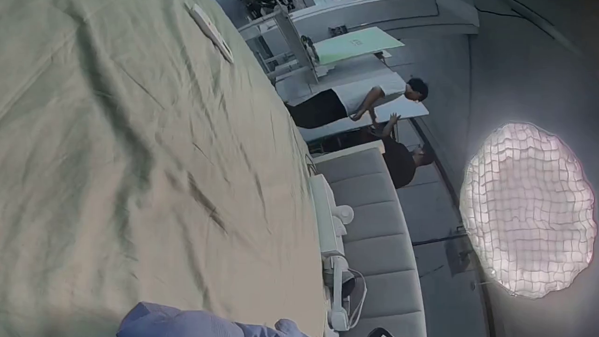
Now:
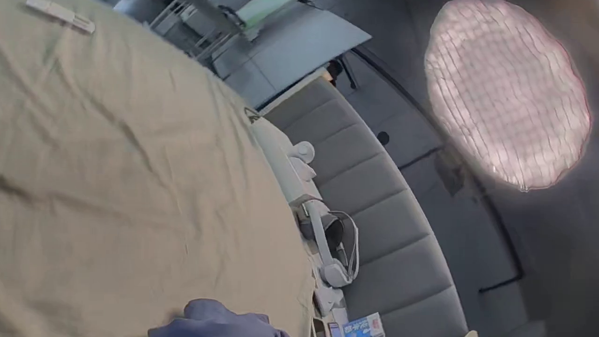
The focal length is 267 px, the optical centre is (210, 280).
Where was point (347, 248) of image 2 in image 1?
[353, 301]
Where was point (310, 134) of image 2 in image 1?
[352, 197]
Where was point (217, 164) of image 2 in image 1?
[290, 213]
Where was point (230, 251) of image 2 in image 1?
[290, 286]
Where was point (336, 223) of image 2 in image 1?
[351, 280]
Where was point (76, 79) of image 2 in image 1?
[231, 119]
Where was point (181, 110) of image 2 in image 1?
[277, 160]
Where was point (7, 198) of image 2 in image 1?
[213, 221]
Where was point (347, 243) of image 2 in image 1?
[354, 298]
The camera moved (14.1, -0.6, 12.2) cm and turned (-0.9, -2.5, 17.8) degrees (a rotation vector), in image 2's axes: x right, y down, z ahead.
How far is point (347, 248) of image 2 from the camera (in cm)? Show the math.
In image 1: (353, 301)
Lens distortion: too large to triangulate
Depth by eye ≈ 74.1 cm
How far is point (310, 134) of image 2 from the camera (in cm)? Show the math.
In image 1: (352, 197)
Lens distortion: too large to triangulate
Depth by eye ≈ 88.6 cm
